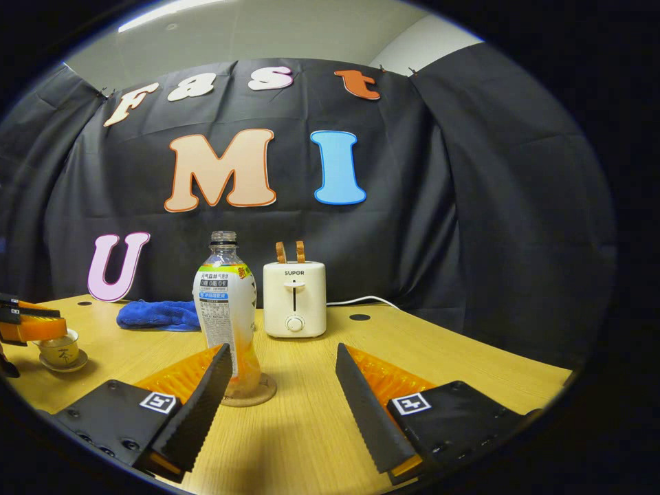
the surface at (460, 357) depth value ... 26.6 cm
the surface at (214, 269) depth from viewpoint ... 17.2 cm
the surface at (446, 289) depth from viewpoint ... 65.2 cm
